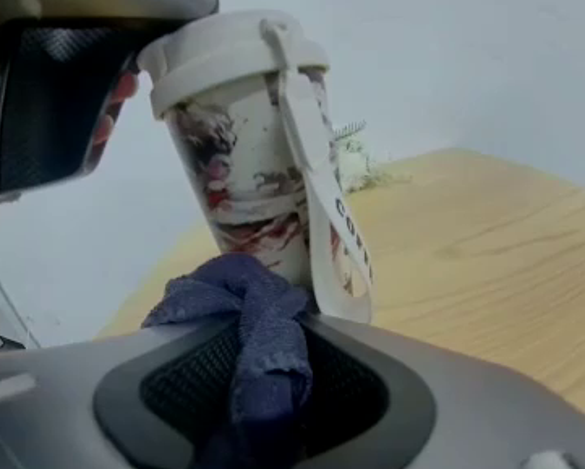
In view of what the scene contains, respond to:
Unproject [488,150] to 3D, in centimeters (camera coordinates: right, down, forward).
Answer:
(48.1, -18.8, 48.9)

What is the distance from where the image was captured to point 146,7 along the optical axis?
0.050 metres

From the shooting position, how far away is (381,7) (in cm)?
36.9

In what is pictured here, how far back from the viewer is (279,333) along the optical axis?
0.317ft

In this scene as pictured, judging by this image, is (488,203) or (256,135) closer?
(256,135)

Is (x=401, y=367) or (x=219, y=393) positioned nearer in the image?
(x=401, y=367)

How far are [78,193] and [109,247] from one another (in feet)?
0.621

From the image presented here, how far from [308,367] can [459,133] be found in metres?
0.606

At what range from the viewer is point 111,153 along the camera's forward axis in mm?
518

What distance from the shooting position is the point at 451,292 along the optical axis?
0.174 meters

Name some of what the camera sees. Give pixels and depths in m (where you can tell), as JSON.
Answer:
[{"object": "paper strip", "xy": [331, 213]}, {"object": "cup", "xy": [242, 141], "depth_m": 0.077}]

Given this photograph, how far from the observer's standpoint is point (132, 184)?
0.552m

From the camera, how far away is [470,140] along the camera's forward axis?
48.2cm

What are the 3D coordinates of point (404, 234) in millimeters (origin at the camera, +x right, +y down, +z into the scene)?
(124, 2, 262)

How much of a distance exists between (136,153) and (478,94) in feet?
2.743

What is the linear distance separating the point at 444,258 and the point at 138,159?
64.6cm

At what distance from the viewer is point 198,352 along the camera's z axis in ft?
0.253

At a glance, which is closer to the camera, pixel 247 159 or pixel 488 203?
pixel 247 159
